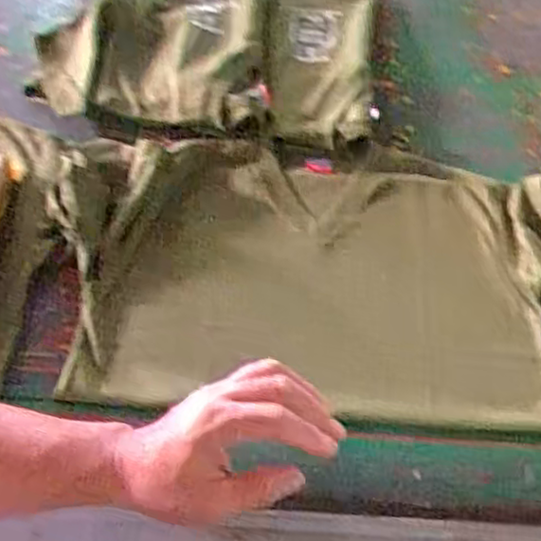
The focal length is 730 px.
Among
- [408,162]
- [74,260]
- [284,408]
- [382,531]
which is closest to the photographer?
[284,408]

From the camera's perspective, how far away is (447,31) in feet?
3.541

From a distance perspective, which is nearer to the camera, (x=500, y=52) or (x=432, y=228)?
(x=432, y=228)

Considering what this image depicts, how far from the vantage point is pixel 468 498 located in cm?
63.7

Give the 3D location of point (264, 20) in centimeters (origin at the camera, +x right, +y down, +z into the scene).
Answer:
(-0.8, -35.4, 104.2)

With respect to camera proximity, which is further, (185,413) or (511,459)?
(511,459)

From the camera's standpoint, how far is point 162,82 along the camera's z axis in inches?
36.51

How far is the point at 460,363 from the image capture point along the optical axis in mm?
728

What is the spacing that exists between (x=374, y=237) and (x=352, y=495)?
309 mm

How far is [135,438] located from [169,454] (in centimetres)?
2.9

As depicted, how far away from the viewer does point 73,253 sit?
0.776 m

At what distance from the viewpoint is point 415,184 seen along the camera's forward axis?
33.58 inches

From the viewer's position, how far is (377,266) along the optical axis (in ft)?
2.644

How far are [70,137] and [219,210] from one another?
0.209m

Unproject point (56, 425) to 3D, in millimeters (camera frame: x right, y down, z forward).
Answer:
(-151, 110, 524)

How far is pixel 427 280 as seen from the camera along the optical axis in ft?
2.593

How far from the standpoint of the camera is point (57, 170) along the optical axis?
0.812m

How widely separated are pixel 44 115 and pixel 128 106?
10.2 cm

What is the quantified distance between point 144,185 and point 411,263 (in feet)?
1.017

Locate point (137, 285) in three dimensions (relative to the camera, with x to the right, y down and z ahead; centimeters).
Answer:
(-14.0, 1.6, 77.9)

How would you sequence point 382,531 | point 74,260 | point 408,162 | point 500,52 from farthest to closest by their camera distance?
point 500,52 → point 408,162 → point 74,260 → point 382,531

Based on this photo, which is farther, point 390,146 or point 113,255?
point 390,146

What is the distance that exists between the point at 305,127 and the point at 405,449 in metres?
0.409
